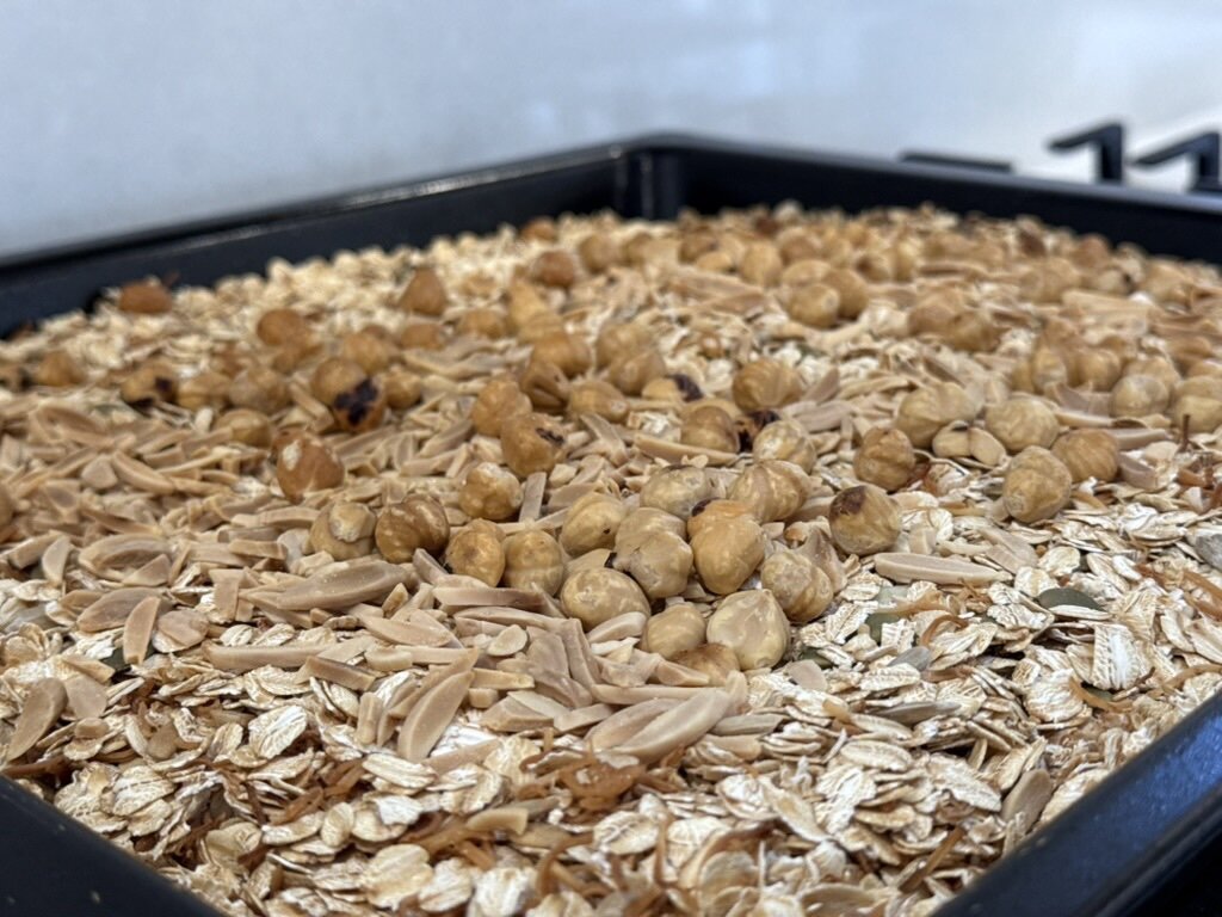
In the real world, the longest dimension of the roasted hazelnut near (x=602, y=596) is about 14 mm.
